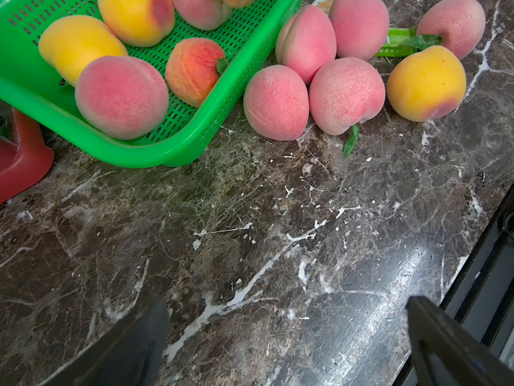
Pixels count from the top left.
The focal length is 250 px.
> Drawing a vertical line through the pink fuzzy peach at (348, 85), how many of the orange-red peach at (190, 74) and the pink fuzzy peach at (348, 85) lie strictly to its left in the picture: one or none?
one
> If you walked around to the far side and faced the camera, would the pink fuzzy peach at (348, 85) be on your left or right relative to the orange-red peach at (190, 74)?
left
